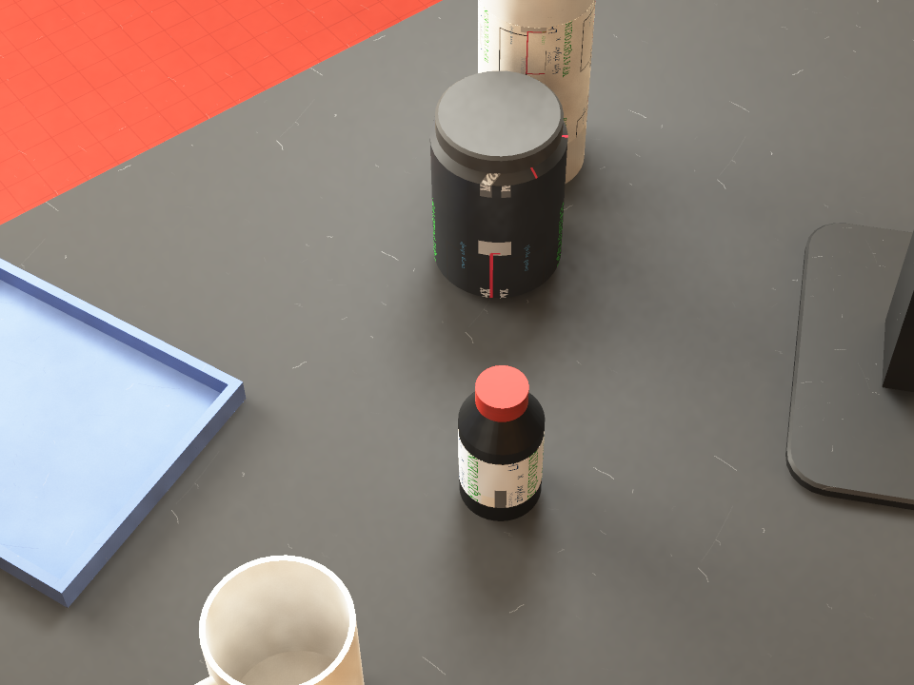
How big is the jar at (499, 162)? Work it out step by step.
True span ≈ 14.9 cm
Edge pixels: (499, 70), (499, 297)
Span in pixels = 297 - 70 = 227 px
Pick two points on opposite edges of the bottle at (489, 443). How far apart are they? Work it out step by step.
True span ≈ 4.8 cm
Edge pixels: (458, 443), (543, 443)
Span in pixels = 543 - 458 = 85 px
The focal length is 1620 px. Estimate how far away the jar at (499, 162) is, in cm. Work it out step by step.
Distance from the camera = focal length · true span / span in pixels = 1620 · 14.9 / 227 = 106.3 cm
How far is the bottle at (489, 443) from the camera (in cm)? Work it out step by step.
Distance from the camera = focal length · true span / span in pixels = 1620 · 4.8 / 85 = 91.5 cm
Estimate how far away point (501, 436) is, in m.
0.911
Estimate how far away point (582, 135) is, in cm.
112.2
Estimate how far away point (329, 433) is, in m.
1.012
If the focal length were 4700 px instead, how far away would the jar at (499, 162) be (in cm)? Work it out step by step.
Distance from the camera = focal length · true span / span in pixels = 4700 · 14.9 / 227 = 308.5 cm
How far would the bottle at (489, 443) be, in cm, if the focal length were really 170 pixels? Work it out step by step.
Distance from the camera = focal length · true span / span in pixels = 170 · 4.8 / 85 = 9.6 cm
